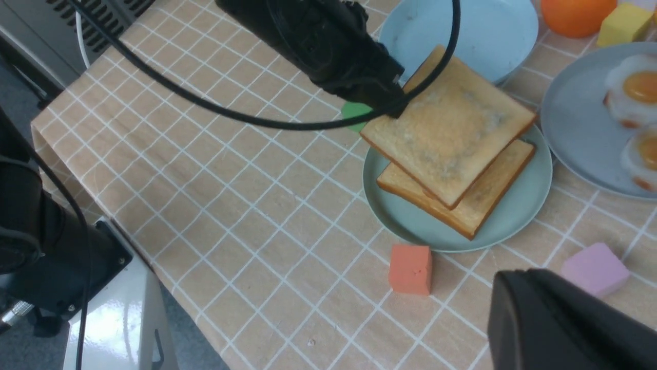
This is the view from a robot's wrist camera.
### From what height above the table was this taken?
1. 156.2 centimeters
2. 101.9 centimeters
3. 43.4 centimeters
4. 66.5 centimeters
3. 43.4 centimeters

